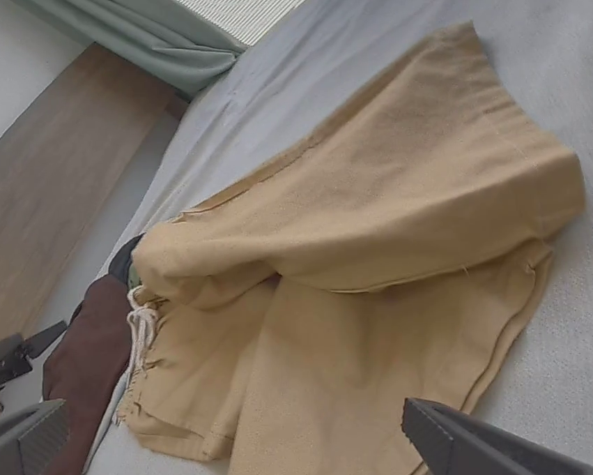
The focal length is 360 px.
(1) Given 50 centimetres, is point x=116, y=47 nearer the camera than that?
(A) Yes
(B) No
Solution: (B) No
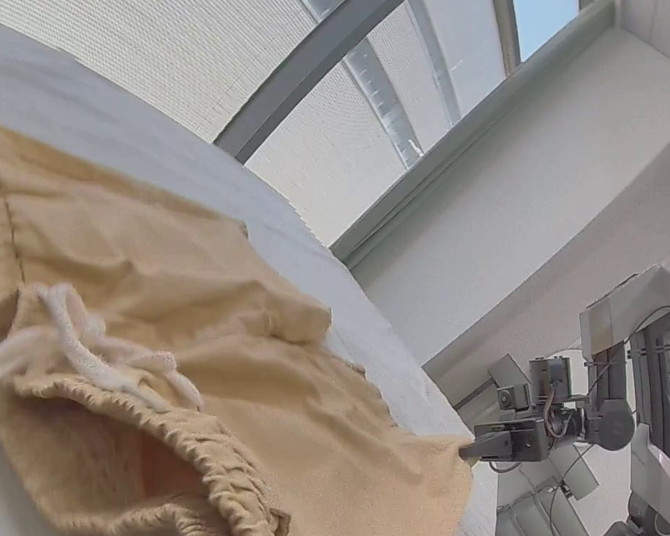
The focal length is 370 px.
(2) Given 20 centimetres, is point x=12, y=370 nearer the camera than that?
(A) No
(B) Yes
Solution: (B) Yes
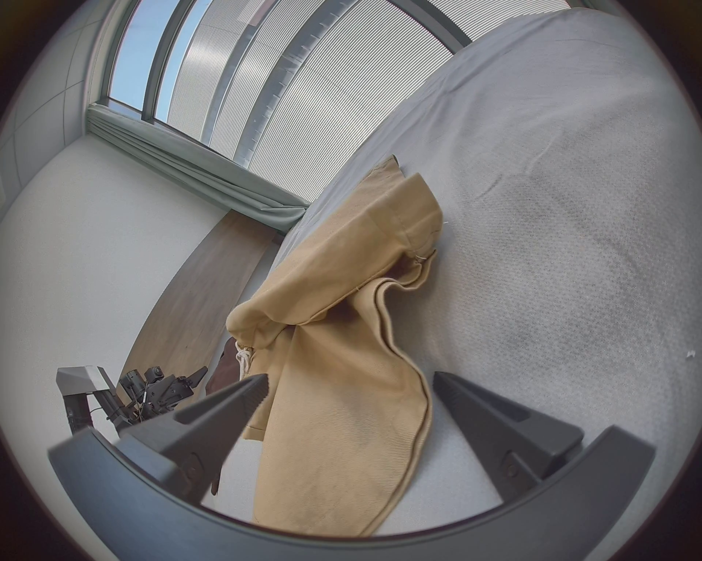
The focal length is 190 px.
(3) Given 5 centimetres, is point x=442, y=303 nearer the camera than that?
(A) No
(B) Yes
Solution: (A) No
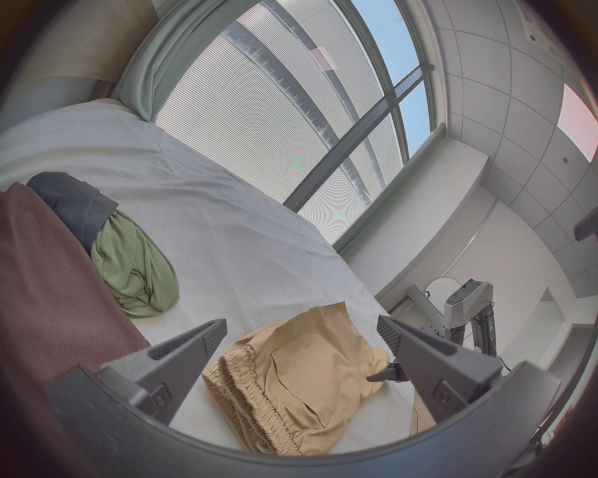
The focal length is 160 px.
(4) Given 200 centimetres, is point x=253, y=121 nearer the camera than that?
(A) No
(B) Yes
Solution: (B) Yes
